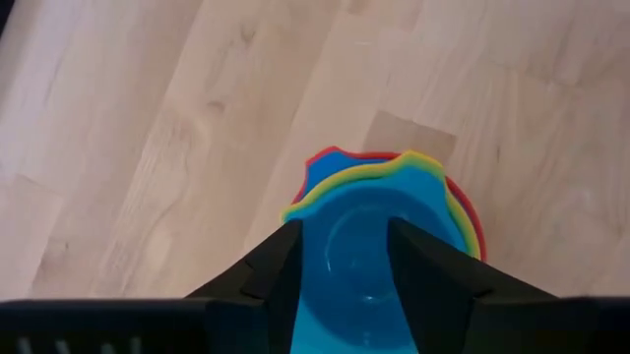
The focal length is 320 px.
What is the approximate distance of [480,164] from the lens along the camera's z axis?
176mm

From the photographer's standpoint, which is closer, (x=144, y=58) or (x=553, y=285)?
(x=553, y=285)

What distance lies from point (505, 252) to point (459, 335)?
0.130 m

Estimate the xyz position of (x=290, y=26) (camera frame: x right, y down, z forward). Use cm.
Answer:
(-1.7, -9.8, 20.2)

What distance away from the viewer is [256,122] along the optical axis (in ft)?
0.667

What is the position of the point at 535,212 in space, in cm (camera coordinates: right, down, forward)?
(11.6, 1.7, 16.9)

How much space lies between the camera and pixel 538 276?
16.7 cm

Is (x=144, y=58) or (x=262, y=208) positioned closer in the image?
(x=262, y=208)

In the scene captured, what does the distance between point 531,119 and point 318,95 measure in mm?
120

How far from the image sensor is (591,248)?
0.163 m

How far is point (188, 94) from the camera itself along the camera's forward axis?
21.4cm

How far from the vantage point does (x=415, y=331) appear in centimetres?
8.4

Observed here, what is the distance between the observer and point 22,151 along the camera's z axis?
23.9 centimetres

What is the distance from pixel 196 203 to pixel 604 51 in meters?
0.249

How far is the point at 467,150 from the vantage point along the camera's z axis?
177mm

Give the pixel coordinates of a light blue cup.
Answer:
(355,257)

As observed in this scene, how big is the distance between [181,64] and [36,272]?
0.608ft

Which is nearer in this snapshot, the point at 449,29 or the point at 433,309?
the point at 433,309
